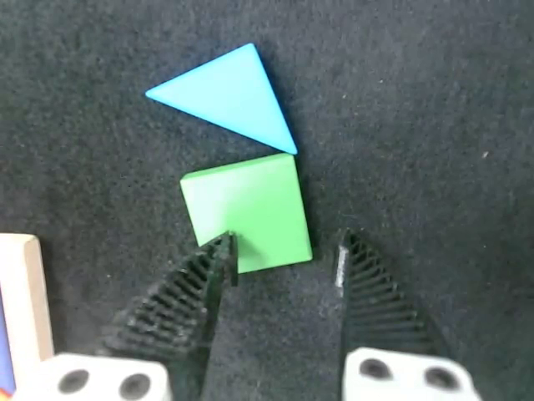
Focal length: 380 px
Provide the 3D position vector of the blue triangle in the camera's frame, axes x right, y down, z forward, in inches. -0.4, -1.2, 4.3
